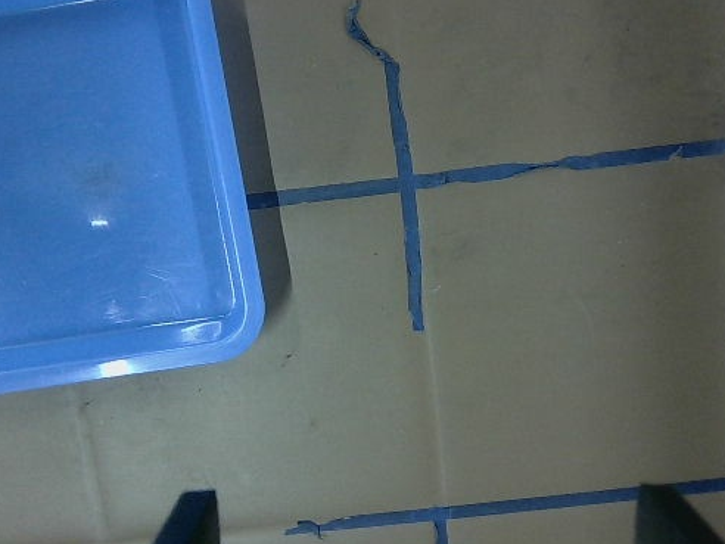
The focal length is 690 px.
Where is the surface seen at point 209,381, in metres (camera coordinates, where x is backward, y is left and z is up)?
(-0.484, 0.107, -0.076)

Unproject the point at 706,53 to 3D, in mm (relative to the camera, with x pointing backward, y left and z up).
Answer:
(-431, -220, 140)

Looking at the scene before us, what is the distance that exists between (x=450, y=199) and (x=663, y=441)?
0.230m

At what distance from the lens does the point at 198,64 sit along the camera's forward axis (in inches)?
16.30

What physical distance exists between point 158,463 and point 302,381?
0.122 metres

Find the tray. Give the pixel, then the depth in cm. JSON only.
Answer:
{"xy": [47, 167], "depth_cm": 45.6}

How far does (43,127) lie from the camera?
17.74 inches

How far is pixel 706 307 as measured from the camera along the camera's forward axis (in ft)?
1.523

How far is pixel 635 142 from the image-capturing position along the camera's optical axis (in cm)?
44.3

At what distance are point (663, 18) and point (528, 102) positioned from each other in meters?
0.099

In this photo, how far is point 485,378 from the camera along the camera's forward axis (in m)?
0.478

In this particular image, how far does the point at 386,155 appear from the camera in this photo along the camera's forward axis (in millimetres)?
449

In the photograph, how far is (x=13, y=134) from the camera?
452 millimetres

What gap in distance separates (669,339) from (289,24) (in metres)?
0.331

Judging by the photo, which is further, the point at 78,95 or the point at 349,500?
the point at 349,500

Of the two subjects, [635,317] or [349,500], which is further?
[349,500]

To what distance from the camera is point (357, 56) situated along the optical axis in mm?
437
